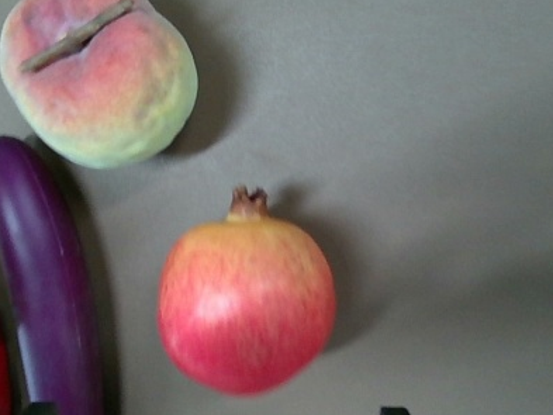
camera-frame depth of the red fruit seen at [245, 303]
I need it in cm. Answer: Roughly 20.3 cm from the viewpoint.
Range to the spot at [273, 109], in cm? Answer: Its depth is about 26.0 cm.
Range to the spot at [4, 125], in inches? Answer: Roughly 11.6 in from the viewpoint.
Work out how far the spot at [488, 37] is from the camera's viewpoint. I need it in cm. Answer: Around 23.3 cm.
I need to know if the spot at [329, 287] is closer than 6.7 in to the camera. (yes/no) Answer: no
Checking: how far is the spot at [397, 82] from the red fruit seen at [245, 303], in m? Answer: I get 0.120 m.
